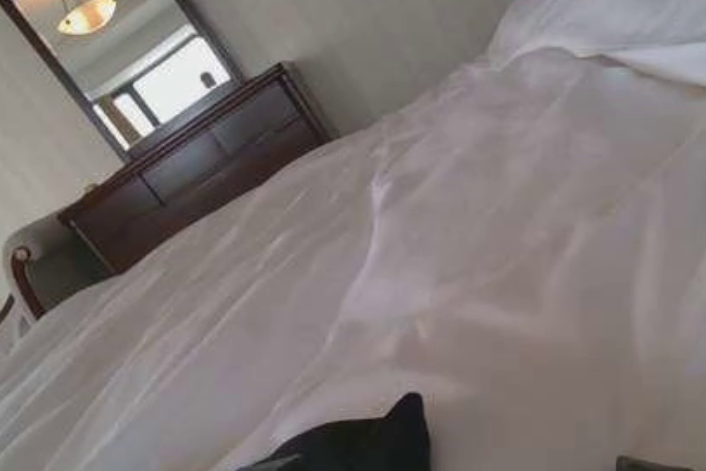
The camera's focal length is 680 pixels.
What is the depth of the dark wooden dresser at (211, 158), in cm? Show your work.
True span ≈ 112.1 cm
Edge pixels: (85, 239), (307, 98)
Span in the image = √((307 - 85)² + (239 - 98)²) = 263 px
Depth = focal length · true span / span in the image = 680 · 112.1 / 263 = 289.8 cm
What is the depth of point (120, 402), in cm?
49.5
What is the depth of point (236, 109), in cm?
273.4
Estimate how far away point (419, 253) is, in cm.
40.3
